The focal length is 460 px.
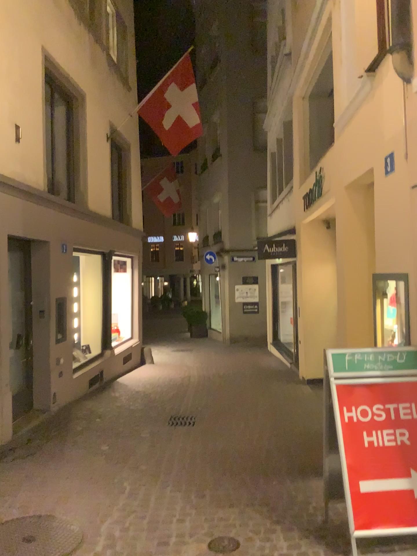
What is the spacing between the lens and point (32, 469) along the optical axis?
13.7ft

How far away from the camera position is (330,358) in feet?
9.95

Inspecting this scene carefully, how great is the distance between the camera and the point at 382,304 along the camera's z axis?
4.01 metres

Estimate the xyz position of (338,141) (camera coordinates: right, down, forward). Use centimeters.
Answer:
(137, -136, 482)

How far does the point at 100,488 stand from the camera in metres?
3.73

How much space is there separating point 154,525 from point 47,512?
0.81 m

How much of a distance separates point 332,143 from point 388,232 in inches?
62.5

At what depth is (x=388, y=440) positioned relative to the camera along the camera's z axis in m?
2.88

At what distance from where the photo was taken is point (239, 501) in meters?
3.43

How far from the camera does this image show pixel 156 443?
16.3 ft

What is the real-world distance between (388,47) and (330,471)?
3.07 m

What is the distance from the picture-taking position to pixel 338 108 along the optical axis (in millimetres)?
4566

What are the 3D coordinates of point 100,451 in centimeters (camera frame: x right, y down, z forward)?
(-109, 182, 469)

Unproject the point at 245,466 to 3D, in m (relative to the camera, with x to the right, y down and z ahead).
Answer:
(0.34, 1.77, 4.19)

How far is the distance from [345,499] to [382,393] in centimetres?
68

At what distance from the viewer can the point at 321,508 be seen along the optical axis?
10.5 feet
